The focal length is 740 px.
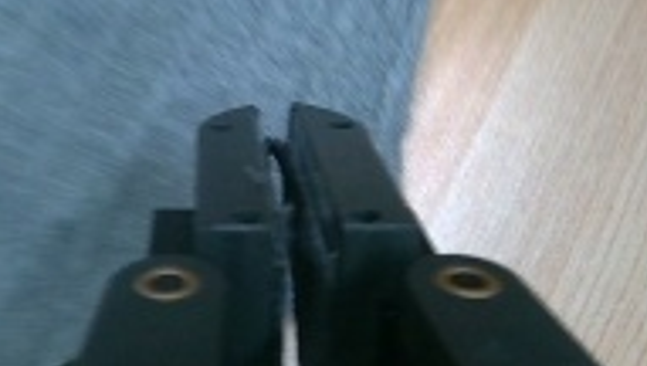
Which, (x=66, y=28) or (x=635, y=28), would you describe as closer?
(x=66, y=28)

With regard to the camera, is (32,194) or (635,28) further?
(635,28)

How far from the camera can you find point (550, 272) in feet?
0.479

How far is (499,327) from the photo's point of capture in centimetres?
6.8

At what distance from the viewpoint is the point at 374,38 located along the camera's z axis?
14.5cm

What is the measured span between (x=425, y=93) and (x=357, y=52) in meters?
0.015

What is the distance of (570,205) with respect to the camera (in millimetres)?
151

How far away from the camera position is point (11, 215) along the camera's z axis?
116mm

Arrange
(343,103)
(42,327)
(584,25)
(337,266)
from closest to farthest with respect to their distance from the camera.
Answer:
(337,266)
(42,327)
(343,103)
(584,25)

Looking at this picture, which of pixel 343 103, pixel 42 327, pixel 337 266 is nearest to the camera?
pixel 337 266

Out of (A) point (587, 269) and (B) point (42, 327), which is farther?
(A) point (587, 269)

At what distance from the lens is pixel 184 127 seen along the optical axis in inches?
5.06

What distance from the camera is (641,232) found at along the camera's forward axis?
0.154 m

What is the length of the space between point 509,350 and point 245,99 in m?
0.081

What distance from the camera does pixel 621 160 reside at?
0.513 feet

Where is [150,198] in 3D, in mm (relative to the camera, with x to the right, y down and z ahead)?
(-30, 3, 124)

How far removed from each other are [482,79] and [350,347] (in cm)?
8.4

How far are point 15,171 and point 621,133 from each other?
0.118m

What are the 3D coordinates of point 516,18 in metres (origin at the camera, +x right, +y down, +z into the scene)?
(0.038, -0.033, 0.156)

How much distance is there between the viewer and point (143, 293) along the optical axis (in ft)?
0.235

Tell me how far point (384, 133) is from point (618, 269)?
5.3 centimetres

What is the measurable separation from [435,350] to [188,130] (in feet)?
0.246

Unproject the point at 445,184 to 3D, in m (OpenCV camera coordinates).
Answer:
(0.022, 0.000, 0.143)
